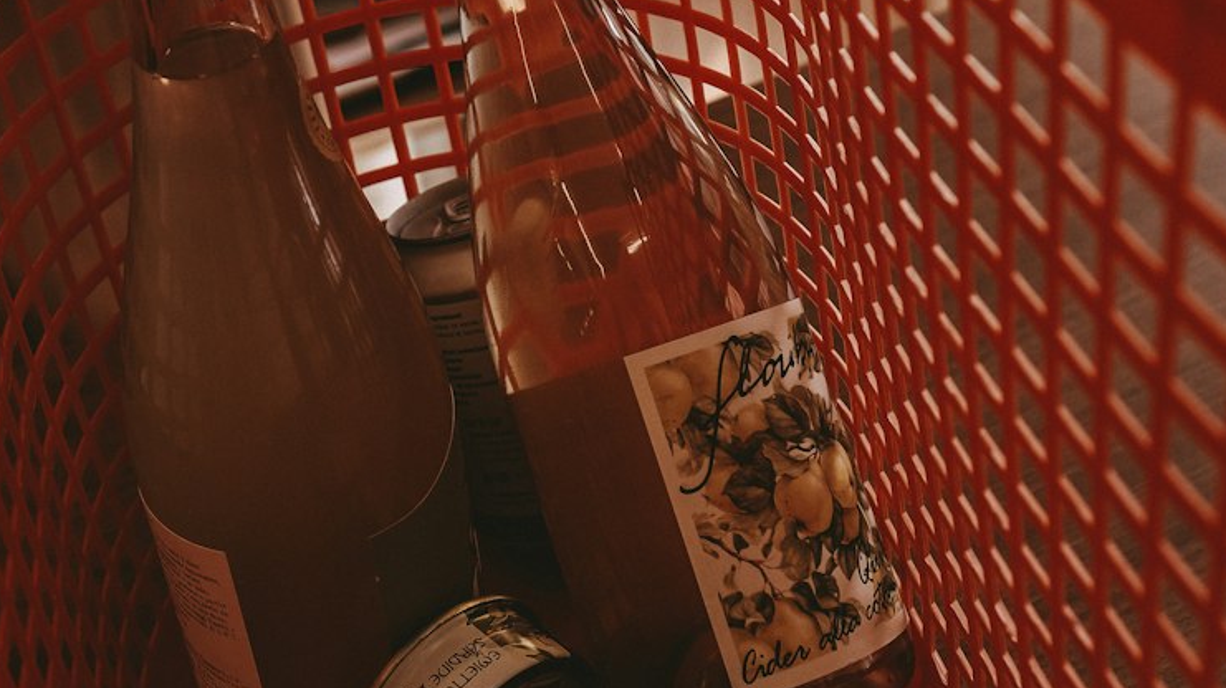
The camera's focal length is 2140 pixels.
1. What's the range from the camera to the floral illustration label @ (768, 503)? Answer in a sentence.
Measured from the camera, the floral illustration label @ (768, 503) is 47.7 cm away.
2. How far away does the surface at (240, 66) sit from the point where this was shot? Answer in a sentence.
The image puts the surface at (240, 66) at a depth of 52.0 cm.
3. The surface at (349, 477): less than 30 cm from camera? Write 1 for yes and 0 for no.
0
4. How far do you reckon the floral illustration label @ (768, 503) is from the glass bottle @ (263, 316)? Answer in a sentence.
The glass bottle @ (263, 316) lies at a distance from the floral illustration label @ (768, 503) of about 13.5 cm.
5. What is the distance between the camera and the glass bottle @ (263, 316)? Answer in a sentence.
Along the camera's viewing axis, the glass bottle @ (263, 316) is 52.5 cm out.
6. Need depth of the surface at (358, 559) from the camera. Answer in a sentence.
The surface at (358, 559) sits 52.0 cm from the camera.
